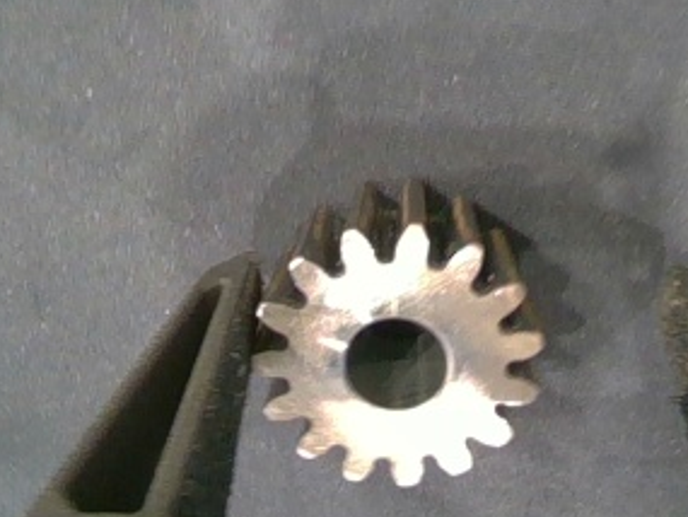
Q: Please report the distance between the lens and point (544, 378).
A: 13.8 cm
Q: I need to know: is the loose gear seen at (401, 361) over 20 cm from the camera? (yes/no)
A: No
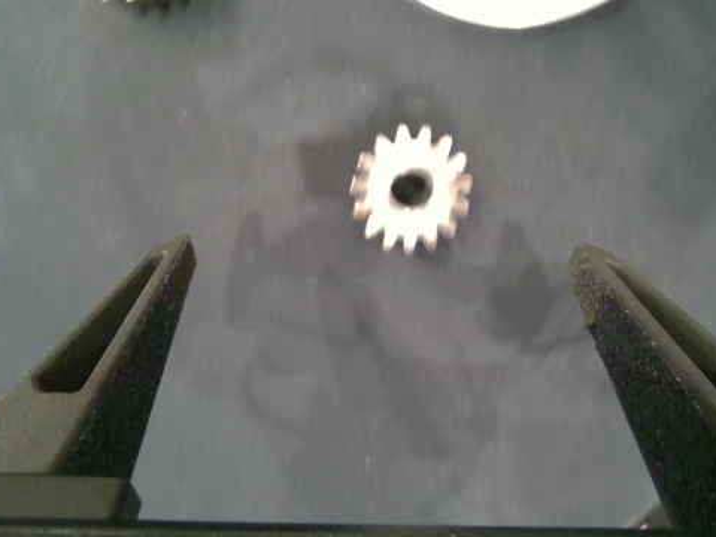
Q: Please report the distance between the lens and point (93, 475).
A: 7.2 cm
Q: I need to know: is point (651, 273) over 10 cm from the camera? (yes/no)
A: Yes
